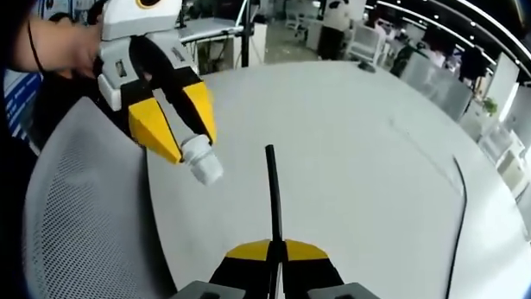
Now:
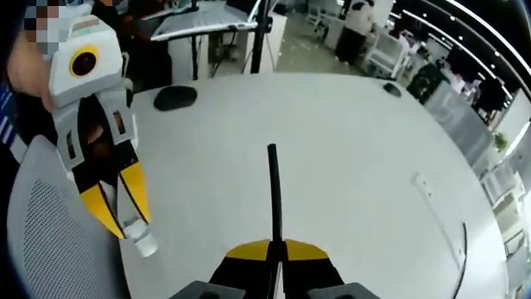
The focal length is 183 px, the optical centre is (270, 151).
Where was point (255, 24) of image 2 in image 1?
[241, 28]
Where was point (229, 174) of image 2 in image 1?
[237, 123]
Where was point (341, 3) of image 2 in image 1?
[317, 4]
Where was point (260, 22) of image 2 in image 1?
[245, 27]
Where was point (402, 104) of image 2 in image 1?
[377, 78]
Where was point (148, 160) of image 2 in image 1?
[172, 125]
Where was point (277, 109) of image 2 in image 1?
[267, 86]
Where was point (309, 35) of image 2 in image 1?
[290, 40]
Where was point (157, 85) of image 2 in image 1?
hidden
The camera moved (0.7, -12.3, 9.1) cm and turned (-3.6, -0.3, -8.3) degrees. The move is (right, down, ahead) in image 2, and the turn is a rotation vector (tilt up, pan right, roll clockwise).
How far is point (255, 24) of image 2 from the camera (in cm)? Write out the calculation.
In image 1: (241, 28)
Lens distortion: too large to triangulate
Depth ≈ 37.4 cm
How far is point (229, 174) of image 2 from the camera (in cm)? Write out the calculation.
In image 1: (237, 123)
Lens distortion: small
Without the rotation = (237, 123) rotated by (3.6, 0.3, 8.3) degrees = (243, 107)
Parallax in y = 107 − 174 = -67 px
Pixels from centre = 107 − 151 = -44 px
Depth = (focal length × move down − pixels from centre × move ahead) / parallax = (183 × (-12.3) − (-44) × 9.1) / (-67) = (-2250.9 − (-400.4)) / (-67) = -1850.5 / (-67) = 27.6 cm
